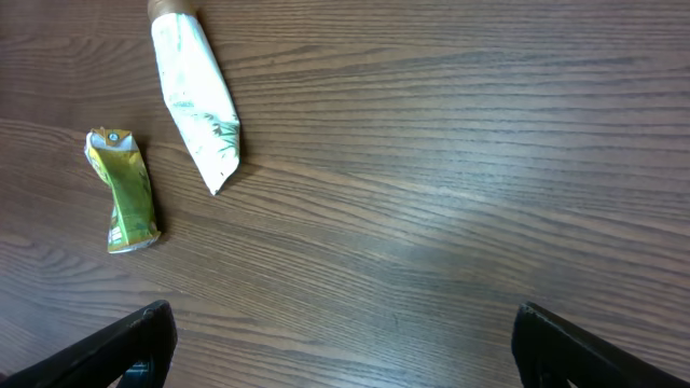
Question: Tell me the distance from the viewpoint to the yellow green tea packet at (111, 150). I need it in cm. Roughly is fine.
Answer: 38

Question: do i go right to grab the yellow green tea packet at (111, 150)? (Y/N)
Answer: N

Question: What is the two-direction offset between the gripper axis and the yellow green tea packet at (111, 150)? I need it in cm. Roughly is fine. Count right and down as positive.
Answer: (-25, 4)

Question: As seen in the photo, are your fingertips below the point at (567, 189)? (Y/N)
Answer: Y

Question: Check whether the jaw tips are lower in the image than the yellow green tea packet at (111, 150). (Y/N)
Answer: Y

